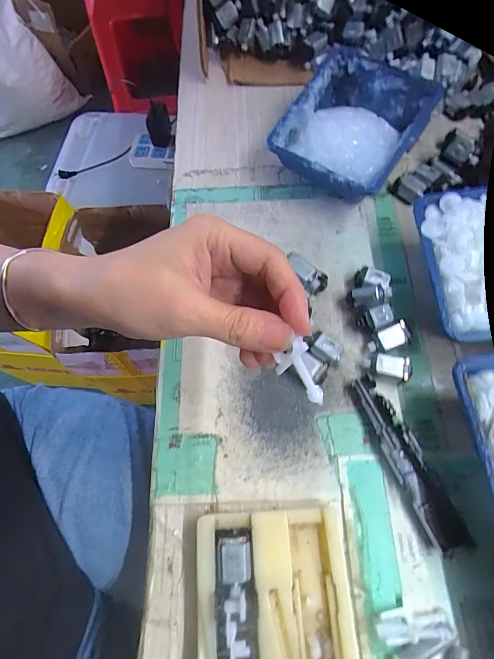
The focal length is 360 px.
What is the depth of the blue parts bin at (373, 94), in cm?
33.9
